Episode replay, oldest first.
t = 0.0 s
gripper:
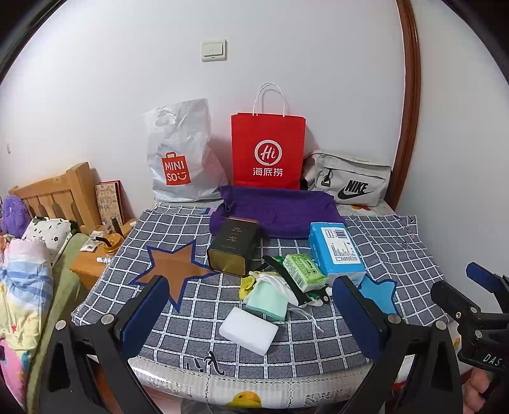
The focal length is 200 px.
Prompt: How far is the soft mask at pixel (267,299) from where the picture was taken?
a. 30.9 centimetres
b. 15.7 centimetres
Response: a

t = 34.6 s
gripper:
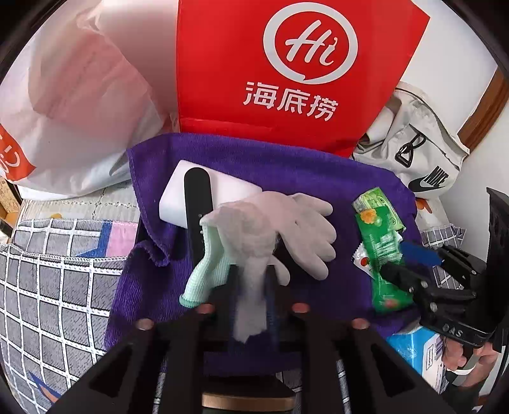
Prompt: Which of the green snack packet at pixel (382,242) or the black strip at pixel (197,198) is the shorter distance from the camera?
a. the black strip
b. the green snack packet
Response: a

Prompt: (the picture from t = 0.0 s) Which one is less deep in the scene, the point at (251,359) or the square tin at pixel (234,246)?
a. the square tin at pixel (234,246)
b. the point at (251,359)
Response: b

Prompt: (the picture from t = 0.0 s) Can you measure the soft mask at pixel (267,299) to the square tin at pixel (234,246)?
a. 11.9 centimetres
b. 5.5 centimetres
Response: a

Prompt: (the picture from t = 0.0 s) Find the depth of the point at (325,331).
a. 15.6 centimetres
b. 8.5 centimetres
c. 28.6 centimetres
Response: c

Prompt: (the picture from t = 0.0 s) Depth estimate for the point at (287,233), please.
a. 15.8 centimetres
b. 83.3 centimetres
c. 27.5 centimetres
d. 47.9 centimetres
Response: d

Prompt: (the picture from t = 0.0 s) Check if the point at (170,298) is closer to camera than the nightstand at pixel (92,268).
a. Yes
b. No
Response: a

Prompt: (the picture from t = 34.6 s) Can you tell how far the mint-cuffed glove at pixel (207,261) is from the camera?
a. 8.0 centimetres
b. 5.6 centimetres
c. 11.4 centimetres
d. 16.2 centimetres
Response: c

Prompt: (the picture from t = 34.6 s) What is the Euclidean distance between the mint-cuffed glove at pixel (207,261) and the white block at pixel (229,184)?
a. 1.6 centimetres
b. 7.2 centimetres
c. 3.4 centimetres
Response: b

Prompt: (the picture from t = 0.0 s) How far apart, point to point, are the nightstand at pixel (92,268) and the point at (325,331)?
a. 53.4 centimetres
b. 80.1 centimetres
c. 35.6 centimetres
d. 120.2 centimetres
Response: b

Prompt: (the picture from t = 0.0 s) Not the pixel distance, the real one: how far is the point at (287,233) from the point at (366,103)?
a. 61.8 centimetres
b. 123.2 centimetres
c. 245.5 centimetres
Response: a

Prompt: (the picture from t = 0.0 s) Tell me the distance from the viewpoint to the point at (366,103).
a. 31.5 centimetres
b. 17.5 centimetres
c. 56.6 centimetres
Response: c

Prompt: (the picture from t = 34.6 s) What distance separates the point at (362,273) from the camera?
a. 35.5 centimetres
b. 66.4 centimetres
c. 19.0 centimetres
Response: c

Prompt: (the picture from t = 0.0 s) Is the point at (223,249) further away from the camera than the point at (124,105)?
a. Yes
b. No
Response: b

